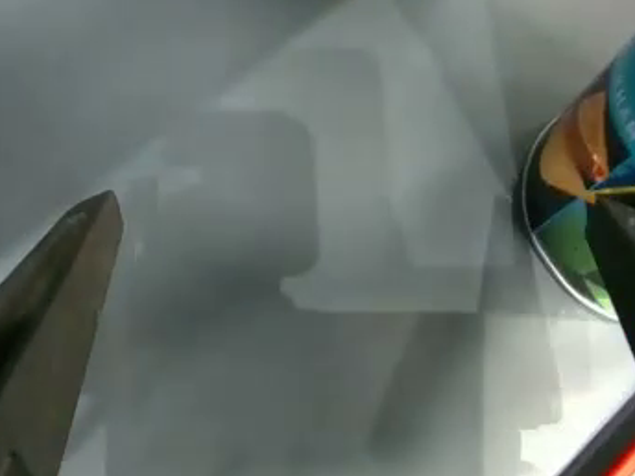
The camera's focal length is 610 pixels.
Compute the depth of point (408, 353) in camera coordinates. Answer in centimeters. Around 15.9 centimetres.
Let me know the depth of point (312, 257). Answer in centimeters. Around 16.7 centimetres.
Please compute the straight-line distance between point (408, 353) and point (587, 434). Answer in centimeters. Around 4.9 centimetres.
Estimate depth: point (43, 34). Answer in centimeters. Around 18.7 centimetres.
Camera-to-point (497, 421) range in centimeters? Around 15.4 centimetres.
